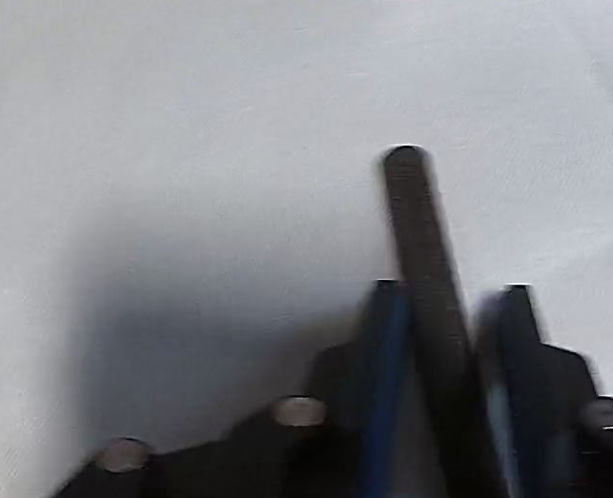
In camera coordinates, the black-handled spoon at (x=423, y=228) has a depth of 13.0 centimeters.
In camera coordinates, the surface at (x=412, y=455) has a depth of 11.6 centimeters.
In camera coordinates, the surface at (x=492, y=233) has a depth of 13.1 centimeters.
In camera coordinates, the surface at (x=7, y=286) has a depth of 14.4 centimeters.
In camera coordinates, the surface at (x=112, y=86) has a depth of 16.2 centimeters.
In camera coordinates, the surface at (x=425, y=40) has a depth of 15.4 centimeters.
